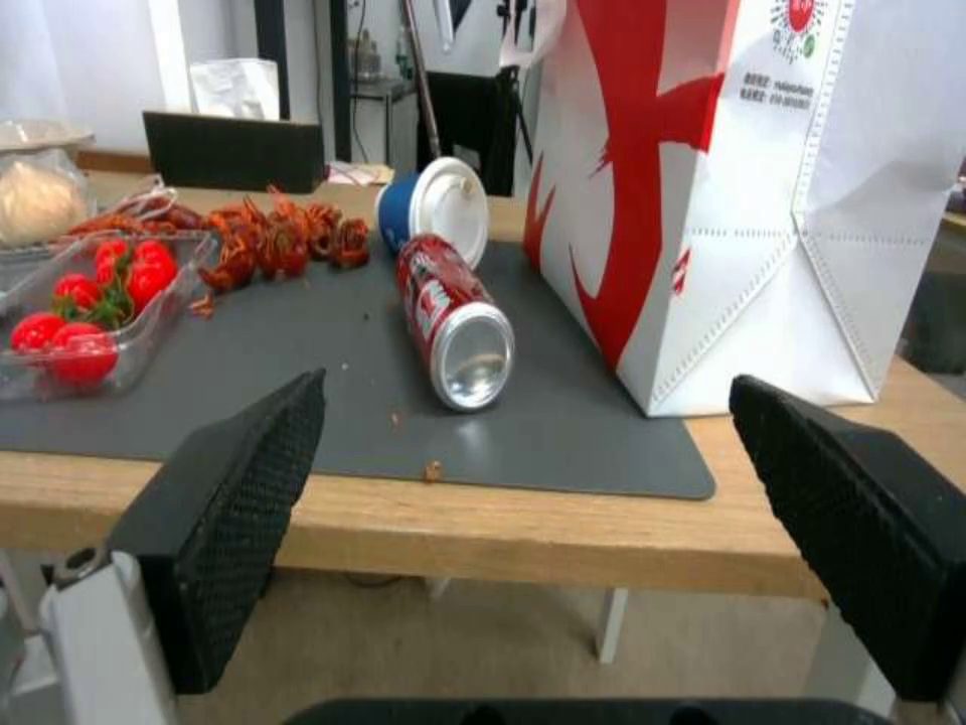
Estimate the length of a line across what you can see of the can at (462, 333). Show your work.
Real span ≈ 13.3 cm
Opposite edges: (421, 235), (491, 401)
Apparent span = √((491 - 421)² + (401 - 235)²) = 180 px
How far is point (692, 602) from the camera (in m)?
1.240
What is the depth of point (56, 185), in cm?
46.8
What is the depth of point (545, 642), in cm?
110.7
